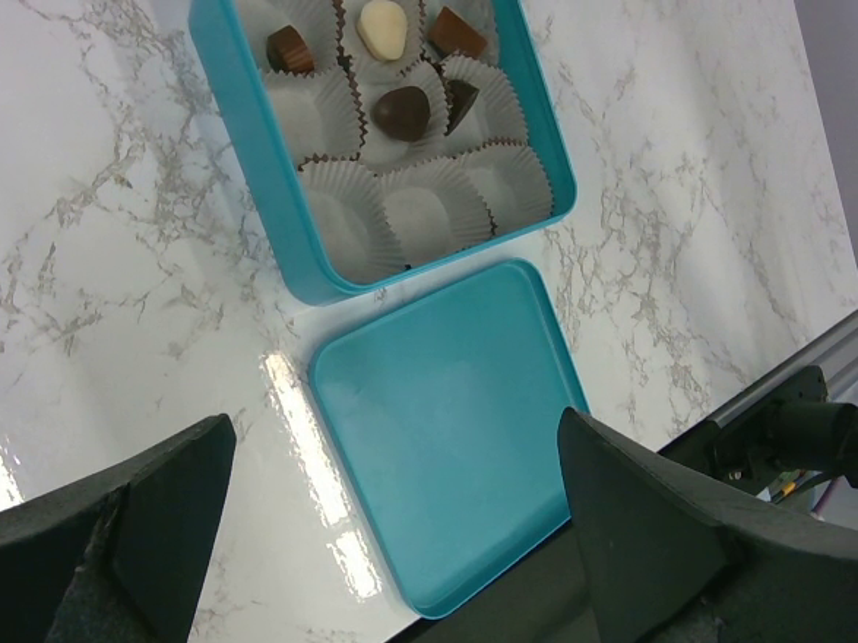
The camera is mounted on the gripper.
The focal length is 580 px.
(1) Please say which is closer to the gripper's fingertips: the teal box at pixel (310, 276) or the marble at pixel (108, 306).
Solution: teal box
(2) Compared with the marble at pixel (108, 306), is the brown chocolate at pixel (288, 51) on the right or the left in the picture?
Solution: right
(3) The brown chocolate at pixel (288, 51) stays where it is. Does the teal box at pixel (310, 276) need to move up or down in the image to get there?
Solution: up
